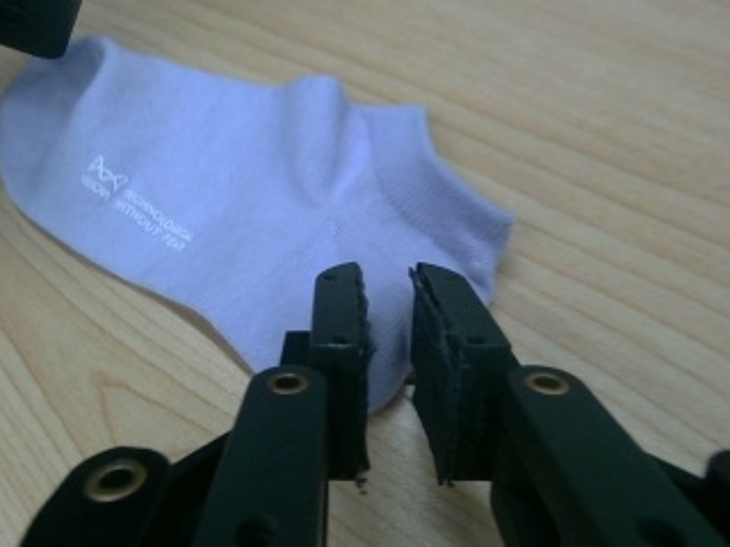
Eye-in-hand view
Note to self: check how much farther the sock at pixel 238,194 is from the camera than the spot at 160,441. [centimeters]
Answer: 3.3
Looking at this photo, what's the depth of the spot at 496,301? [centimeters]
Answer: 12.0
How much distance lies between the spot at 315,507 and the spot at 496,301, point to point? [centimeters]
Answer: 8.1
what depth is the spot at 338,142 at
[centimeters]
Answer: 14.3
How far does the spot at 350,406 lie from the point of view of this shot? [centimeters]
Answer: 7.3
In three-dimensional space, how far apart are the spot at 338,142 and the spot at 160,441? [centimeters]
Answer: 9.2
